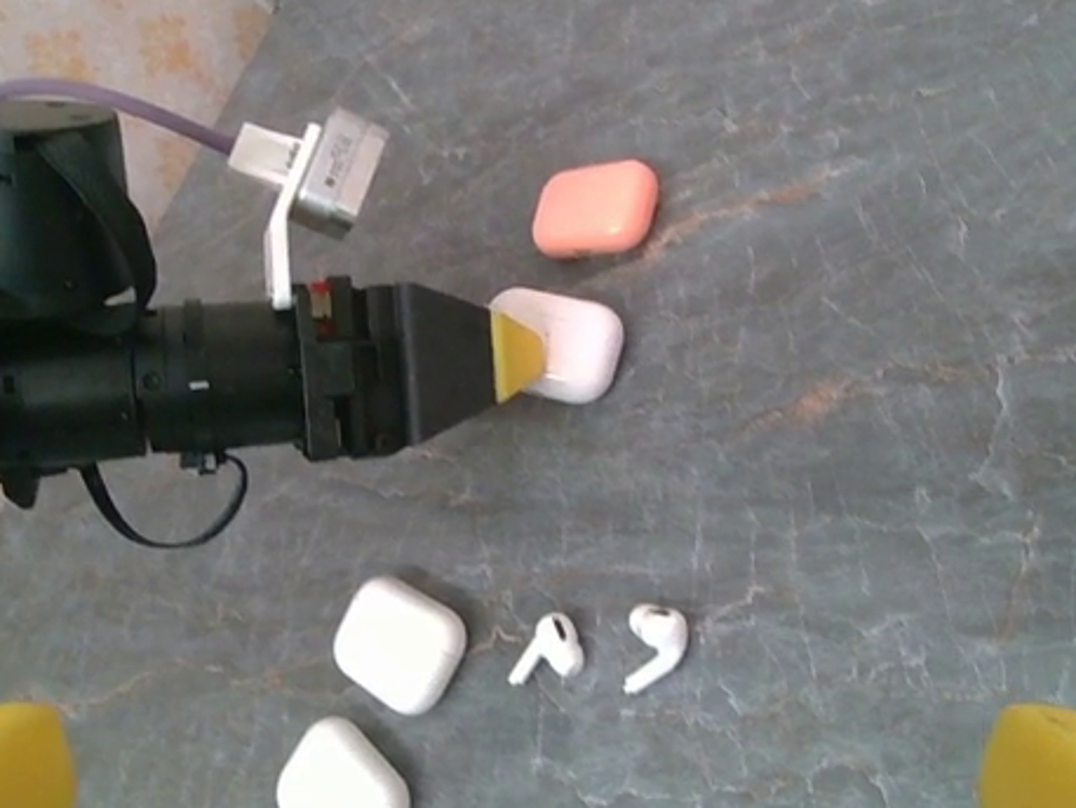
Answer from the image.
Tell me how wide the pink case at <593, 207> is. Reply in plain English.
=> The real-world width of the pink case at <593, 207> is close to 5.8 centimetres.
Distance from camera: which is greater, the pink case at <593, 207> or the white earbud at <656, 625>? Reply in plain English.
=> Of the pink case at <593, 207> and the white earbud at <656, 625>, the more remote from the camera is the pink case.
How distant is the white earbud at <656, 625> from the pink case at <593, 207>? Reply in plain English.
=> The white earbud at <656, 625> lies at a distance from the pink case at <593, 207> of about 19.2 centimetres.
